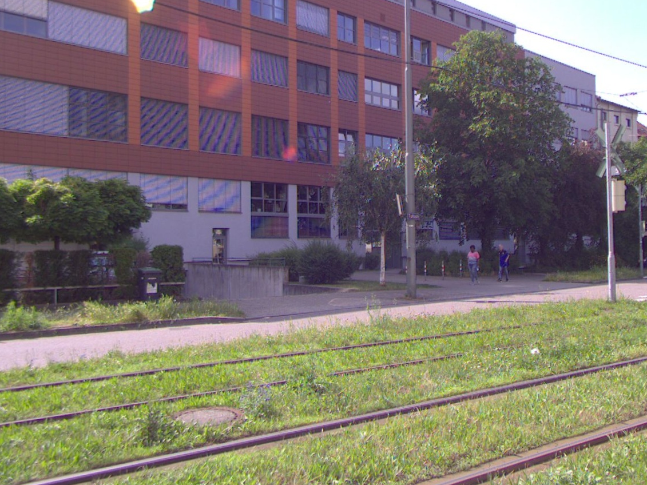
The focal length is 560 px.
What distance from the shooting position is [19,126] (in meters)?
29.3

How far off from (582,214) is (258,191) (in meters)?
24.1

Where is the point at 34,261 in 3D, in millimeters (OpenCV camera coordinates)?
(-7848, 481, 15816)

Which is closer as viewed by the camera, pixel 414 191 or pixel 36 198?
pixel 36 198

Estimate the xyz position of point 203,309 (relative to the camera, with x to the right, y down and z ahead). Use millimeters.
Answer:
(-2974, 1589, 14258)

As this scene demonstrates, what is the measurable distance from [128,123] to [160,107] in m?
2.26

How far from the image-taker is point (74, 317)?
42.5 feet

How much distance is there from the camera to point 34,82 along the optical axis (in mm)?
29672

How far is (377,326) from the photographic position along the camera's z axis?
9912 millimetres

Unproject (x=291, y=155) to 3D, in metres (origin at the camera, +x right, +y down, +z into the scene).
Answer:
(-2.16, -5.74, 38.82)

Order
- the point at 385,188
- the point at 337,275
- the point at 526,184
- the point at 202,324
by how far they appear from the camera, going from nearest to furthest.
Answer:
1. the point at 202,324
2. the point at 385,188
3. the point at 337,275
4. the point at 526,184

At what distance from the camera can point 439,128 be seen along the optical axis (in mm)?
32639

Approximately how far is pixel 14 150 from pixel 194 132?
9713 mm

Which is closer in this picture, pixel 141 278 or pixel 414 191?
pixel 141 278

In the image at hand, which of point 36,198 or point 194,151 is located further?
point 194,151

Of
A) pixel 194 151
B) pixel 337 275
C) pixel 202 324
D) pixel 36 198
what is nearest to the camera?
pixel 202 324

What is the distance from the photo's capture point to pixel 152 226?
33.2 metres

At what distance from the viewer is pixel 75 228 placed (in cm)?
1565

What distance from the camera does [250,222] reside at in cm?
3709

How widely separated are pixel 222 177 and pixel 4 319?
24436 mm

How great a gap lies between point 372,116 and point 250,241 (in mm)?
14154

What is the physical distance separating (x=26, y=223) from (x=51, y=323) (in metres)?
4.23

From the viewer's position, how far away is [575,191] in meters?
34.6
